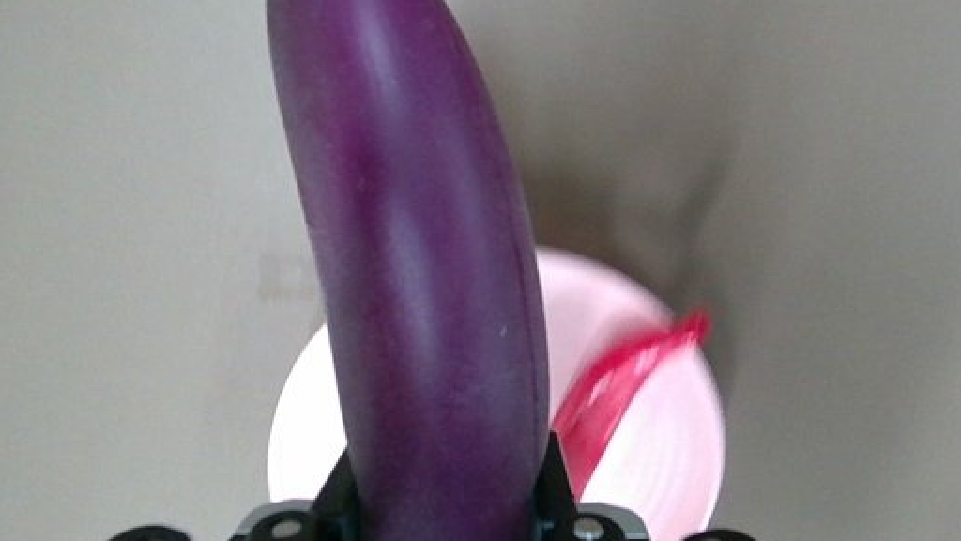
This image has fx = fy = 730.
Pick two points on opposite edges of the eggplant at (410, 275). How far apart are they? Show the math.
Real size ≈ 3.5 cm
Endpoints: (321, 289), (534, 256)
Apparent size = √((534 − 321)² + (289 − 256)²) = 216 px
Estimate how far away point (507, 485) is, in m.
0.120
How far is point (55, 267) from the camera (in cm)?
31.4
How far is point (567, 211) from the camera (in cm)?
31.5
